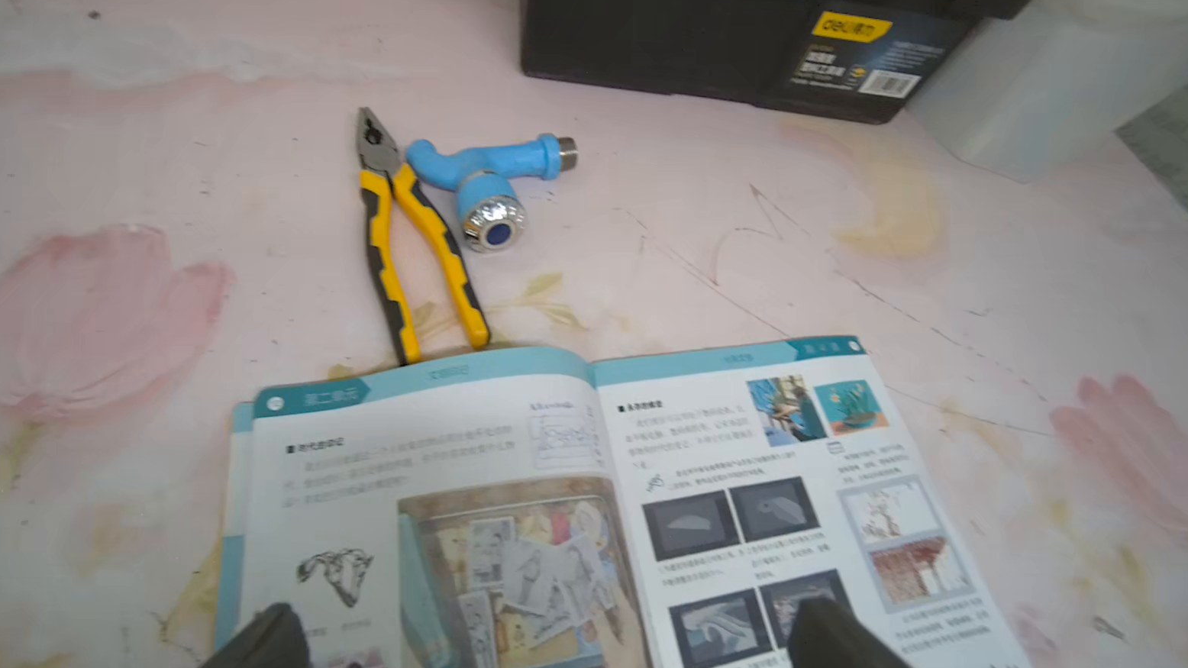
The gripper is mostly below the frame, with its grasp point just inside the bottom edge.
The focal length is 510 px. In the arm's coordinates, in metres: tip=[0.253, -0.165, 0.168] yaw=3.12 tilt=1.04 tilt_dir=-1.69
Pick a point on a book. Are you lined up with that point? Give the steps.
Book: at (500, 448)
Going straight down, the gripper lands at: (498, 661)
Offset right in the picture ~ -0.004 m
Offset up in the picture ~ 0.086 m
Picture right, in the arm's axes = (cos(yaw), sin(yaw)) = (cos(3.12), sin(3.12)) = (-1.000, 0.022)
Picture up, in the arm's axes = (-sin(yaw), cos(yaw)) = (-0.022, -1.000)
Move = offset right * picture right + offset up * picture up = -0.004 * (-1.000, 0.022) + 0.086 * (-0.022, -1.000) = (0.002, -0.086) m
Target = tip + move = (0.253, -0.165) + (0.002, -0.086) = (0.255, -0.251) m
Distance to move = sqrt(0.002**2 + (-0.086)**2) = 0.086 m
Lined up (within 0.02 m)? 0.086 >= 0.02, so no
